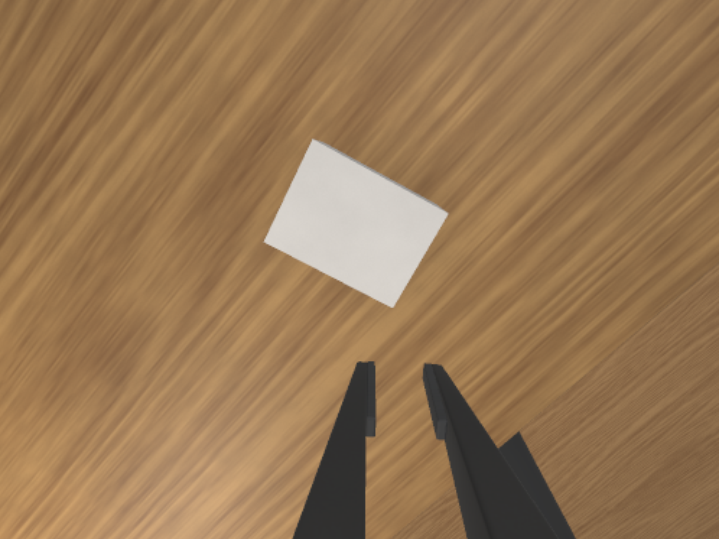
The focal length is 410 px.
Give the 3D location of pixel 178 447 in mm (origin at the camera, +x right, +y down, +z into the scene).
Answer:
(-146, 143, 332)

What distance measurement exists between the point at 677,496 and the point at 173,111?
150.5 cm

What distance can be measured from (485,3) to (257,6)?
0.14 m

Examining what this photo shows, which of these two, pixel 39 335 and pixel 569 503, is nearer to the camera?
pixel 39 335

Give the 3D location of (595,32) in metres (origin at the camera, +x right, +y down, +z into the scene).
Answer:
(0.141, -0.142, 0.244)

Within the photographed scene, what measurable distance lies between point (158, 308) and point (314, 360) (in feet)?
0.39

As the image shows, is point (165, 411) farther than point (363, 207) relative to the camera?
Yes

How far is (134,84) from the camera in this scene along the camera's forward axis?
26.1 centimetres

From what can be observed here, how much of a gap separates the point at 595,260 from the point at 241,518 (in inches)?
13.62

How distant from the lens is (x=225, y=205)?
0.916ft

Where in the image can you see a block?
(354,223)

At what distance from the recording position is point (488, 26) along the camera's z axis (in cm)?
24.5

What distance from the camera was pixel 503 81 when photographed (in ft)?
0.83

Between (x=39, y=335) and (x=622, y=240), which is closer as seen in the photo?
(x=622, y=240)

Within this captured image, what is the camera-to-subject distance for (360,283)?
0.24m

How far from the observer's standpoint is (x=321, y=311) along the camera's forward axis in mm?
297

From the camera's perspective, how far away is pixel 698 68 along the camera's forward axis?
247 millimetres

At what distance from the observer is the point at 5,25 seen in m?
0.25
